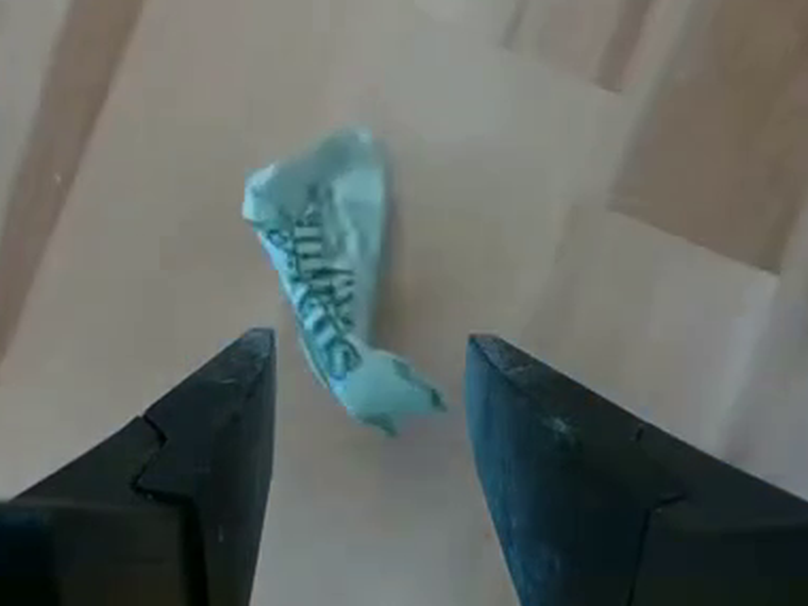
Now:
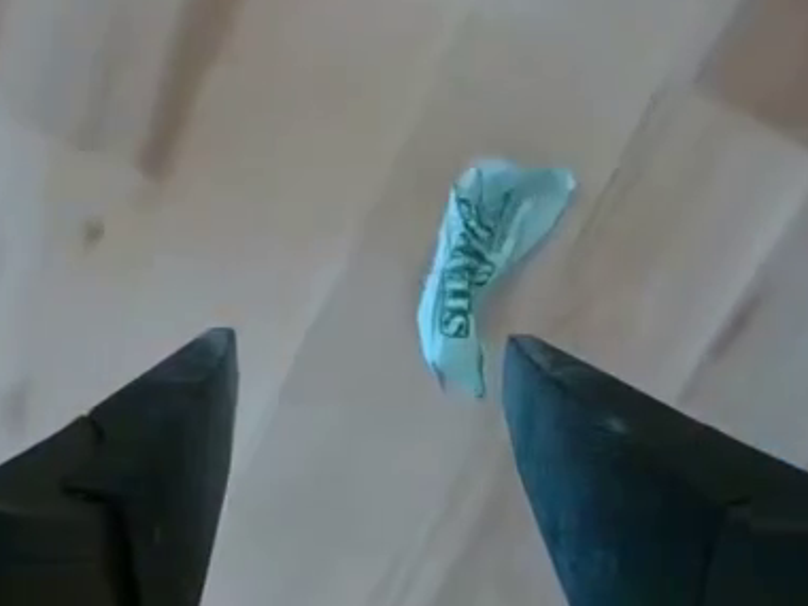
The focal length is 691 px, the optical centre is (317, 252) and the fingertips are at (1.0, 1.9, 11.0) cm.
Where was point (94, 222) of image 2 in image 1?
out of view
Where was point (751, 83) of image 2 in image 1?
[676, 200]
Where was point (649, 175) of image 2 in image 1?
[579, 310]
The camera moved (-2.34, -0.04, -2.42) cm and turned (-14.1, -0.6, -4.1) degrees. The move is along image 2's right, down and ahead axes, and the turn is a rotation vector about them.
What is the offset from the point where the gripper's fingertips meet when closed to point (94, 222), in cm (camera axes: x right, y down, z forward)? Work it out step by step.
Same point in image 1: out of view, so can't triangulate
Depth by eye ~ 15.4 cm
Right of the camera = (x - centre x) * depth / focal length = (94 - 317) * 15.4 / 691 = -5.0 cm
Down from the camera = (y - centre y) * depth / focal length = (222 - 252) * 15.4 / 691 = -0.7 cm
Offset = (right, down, depth) - fingertips = (-5.0, -0.7, 15.4) - (1.0, 1.9, 11.0) = (-6.0, -2.6, 4.4) cm
Would closing now pinch that exact spot? no
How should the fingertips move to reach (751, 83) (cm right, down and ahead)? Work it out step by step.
Same point in image 1: (676, 200)
Lens distortion: small, but the point shifts too little to triangulate reliably
Depth by eye ~ 15.4 cm
Right of the camera = (x - centre x) * depth / focal length = (751 - 317) * 15.4 / 691 = 9.7 cm
Down from the camera = (y - centre y) * depth / focal length = (83 - 252) * 15.4 / 691 = -3.8 cm
Offset = (right, down, depth) - fingertips = (9.7, -3.8, 15.4) - (1.0, 1.9, 11.0) = (8.7, -5.7, 4.4) cm
Would closing now pinch that exact spot? no
